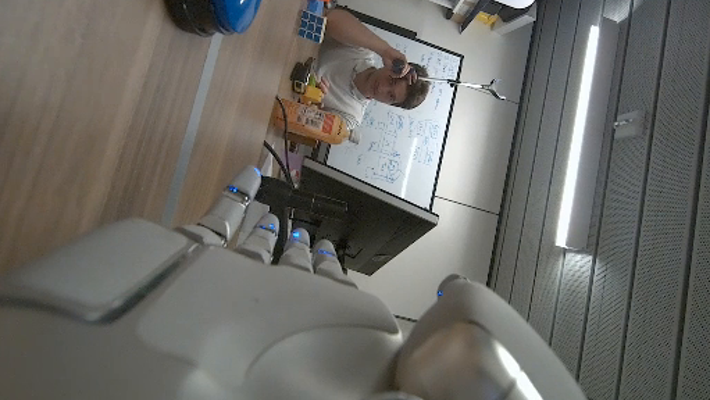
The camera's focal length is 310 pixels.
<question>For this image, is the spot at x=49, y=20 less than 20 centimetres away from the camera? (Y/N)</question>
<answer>Y.</answer>
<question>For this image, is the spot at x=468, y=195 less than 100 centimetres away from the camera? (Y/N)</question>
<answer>N.</answer>
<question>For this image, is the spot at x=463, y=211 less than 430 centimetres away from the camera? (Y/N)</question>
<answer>Y.</answer>
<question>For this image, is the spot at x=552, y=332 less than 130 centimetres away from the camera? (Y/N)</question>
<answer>N.</answer>
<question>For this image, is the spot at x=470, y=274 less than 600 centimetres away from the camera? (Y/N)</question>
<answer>Y.</answer>
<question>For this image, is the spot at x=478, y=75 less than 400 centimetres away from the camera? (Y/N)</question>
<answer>Y.</answer>
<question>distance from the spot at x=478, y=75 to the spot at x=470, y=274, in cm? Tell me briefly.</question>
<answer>Around 139 centimetres, point to point.</answer>
